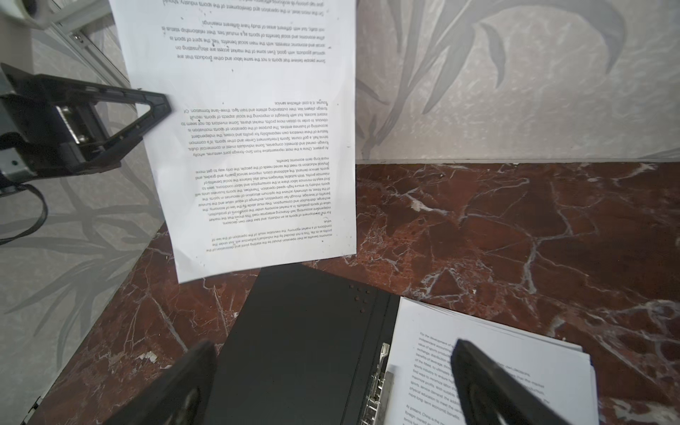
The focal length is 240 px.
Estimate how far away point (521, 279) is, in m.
0.339
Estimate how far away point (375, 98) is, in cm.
46.3
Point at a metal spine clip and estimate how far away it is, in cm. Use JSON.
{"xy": [381, 378], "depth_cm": 32.6}
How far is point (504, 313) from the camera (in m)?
0.325
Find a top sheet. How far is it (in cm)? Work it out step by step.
Location: (249, 64)
Opposite edges: (144, 141), (354, 140)
Apparent size = √((354 - 144)² + (141 - 140)²) = 210 px
True size ≈ 21.0 cm
Depth = focal length · true size / apparent size = 240 · 21.0 / 210 = 24.0 cm
